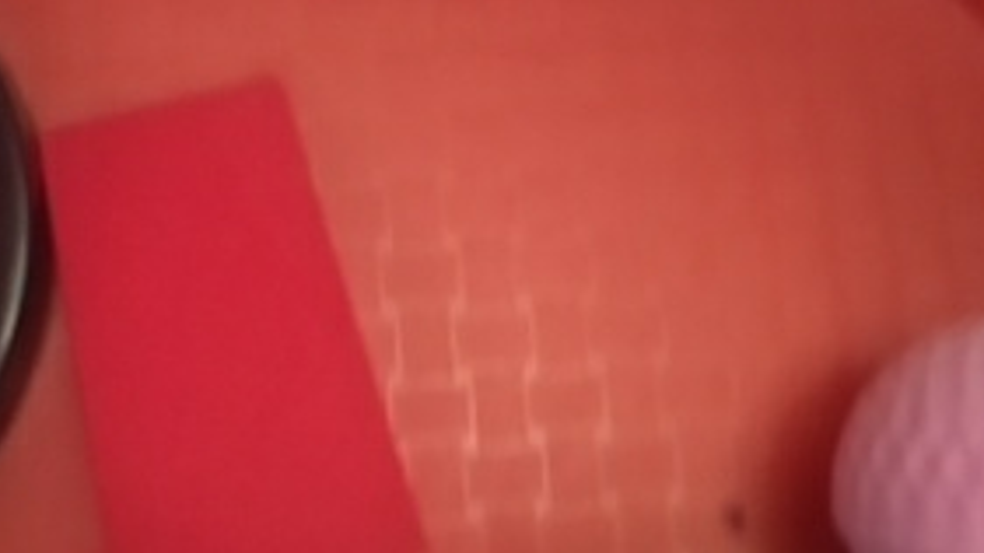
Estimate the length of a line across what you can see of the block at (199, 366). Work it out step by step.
Real span ≈ 2.9 cm
Opposite edges: (82, 395), (357, 328)
Span in pixels = √((357 − 82)² + (395 − 328)²) = 283 px
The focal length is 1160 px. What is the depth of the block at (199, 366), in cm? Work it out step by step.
Distance from the camera = focal length × real span / span in pixels = 1160 × 2.9 / 283 = 11.9 cm
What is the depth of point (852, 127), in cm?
15.2
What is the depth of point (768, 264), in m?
0.147
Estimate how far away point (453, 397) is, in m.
0.138
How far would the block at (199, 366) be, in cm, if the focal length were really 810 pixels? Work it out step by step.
Distance from the camera = focal length × real span / span in pixels = 810 × 2.9 / 283 = 8.3 cm
